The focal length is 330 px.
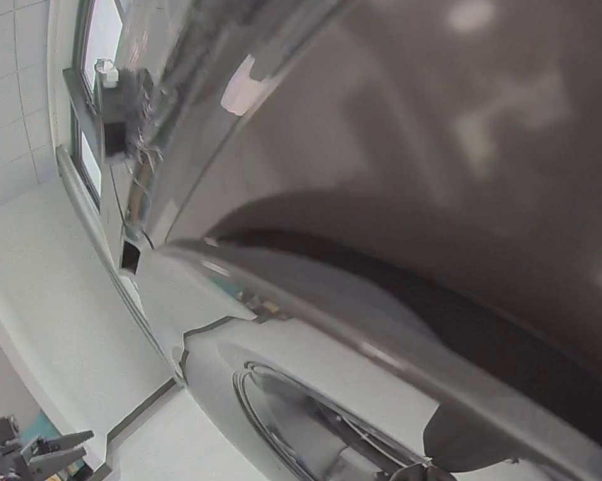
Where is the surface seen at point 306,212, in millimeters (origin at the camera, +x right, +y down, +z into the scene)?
(2, -10, 114)

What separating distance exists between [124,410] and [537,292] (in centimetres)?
388.8

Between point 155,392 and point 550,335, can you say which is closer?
point 550,335

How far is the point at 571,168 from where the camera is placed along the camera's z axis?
4.9 cm

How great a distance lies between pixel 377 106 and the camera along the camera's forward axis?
0.078 meters

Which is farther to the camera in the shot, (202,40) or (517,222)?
(202,40)

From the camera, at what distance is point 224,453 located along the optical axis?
1446 mm

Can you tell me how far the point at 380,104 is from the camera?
3.03 inches

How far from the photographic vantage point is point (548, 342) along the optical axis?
65 mm

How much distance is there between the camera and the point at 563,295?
5.9cm

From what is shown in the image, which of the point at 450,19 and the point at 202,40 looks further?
the point at 202,40

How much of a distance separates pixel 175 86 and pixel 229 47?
38 millimetres

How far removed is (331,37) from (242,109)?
1.71 inches

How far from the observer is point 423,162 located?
2.94 inches

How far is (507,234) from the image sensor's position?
0.213ft

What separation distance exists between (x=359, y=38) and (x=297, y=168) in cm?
4.4

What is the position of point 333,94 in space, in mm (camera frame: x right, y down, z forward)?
(7, -39, 86)
